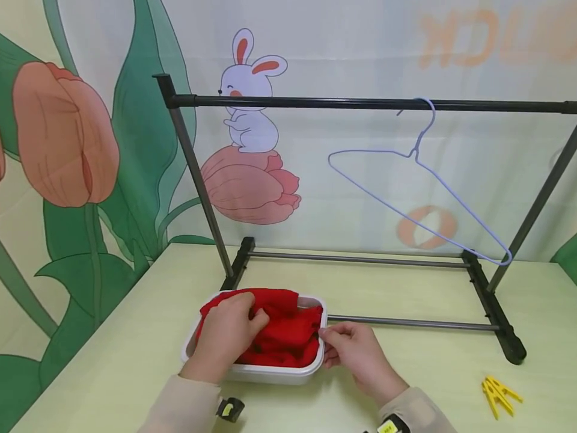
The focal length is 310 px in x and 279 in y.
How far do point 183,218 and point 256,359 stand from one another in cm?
59.1

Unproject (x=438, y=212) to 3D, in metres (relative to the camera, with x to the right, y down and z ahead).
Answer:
(0.350, -0.011, 0.688)

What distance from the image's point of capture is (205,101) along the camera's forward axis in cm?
49.0

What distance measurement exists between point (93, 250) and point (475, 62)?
783 millimetres

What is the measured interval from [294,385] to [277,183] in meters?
0.444

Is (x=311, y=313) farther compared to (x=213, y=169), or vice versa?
(x=213, y=169)

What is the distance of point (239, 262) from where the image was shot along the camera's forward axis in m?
0.760

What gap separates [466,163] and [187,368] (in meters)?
0.645

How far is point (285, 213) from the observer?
773 mm

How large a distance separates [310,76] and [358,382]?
55.3 centimetres

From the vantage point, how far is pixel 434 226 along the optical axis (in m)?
0.697

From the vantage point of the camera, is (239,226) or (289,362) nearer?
(289,362)

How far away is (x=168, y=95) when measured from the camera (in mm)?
468

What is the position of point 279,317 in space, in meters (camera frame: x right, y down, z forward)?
(-0.013, 0.185, 0.516)

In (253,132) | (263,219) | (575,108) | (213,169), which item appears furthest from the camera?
(263,219)

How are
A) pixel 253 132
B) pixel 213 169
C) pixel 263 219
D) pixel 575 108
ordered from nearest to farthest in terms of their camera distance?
pixel 575 108, pixel 253 132, pixel 213 169, pixel 263 219

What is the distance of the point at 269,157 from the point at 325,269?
31.9 cm

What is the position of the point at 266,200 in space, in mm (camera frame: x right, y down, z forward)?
(-50, -42, 754)

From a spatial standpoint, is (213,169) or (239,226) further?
(239,226)

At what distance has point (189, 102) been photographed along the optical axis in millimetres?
478

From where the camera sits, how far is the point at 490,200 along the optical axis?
64.9cm

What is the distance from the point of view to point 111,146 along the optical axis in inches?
27.05

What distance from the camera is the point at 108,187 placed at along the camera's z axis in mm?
681
